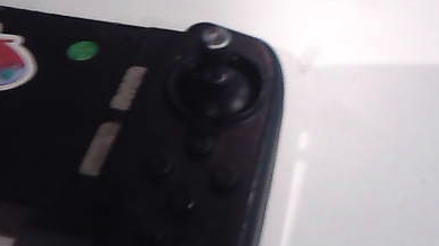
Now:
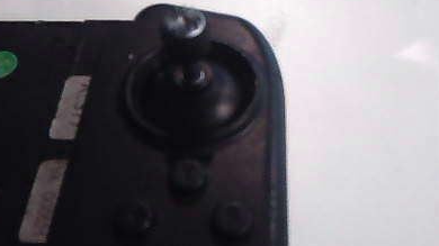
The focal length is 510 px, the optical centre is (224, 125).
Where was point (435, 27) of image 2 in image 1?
out of view
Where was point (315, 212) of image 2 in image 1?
[338, 183]
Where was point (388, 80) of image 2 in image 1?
[415, 102]
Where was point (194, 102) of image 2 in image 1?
moved
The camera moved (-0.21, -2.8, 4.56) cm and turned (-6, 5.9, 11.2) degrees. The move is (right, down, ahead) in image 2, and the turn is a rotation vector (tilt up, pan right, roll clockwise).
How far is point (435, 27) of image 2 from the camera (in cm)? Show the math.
Match in image 1: out of view, so can't triangulate
Estimated depth ≈ 16.6 cm
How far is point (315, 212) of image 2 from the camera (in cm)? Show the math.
Match in image 1: (338, 183)
Lens distortion: small
Corrected for the turn = (338, 183) rotated by (6, -5.9, -11.2) degrees = (288, 111)
Shift in y = 111 − 212 = -101 px
Pixels from centre = 111 − 125 = -14 px
Depth = (focal length × move down − pixels from centre × move ahead) ÷ shift = (510 × (-2.8) − (-14) × 4.56) ÷ (-101) = (-1428 − (-63.84)) ÷ (-101) = -1364.16 ÷ (-101) = 13.5 cm
